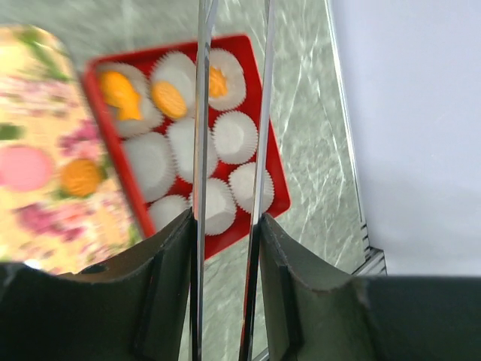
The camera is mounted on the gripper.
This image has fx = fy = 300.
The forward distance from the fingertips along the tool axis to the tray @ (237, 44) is 302 millimetres.
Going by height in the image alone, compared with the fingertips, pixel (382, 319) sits lower.
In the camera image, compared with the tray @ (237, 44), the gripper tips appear lower.
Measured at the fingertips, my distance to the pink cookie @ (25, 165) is 259 millimetres.
